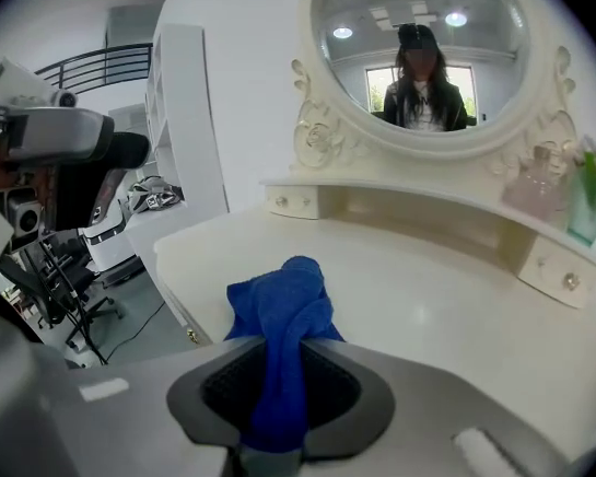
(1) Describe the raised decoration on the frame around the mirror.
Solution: carved flowers and scrolls
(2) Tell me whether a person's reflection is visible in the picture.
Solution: yes
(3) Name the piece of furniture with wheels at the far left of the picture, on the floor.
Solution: an office chair
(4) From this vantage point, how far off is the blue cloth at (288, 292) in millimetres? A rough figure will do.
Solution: 114 millimeters
